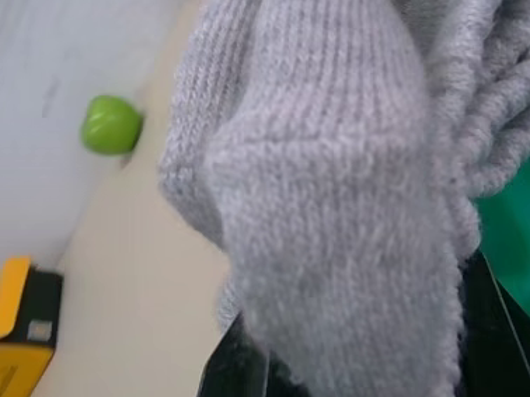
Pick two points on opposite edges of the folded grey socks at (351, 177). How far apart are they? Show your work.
True size: about 4.2 cm
Edges: (171, 119), (478, 219)
Size in the image = sqrt((478 - 171)^2 + (219 - 119)^2) = 323 px
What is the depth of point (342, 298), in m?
0.054
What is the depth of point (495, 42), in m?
0.077
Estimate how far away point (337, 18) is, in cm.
6.2
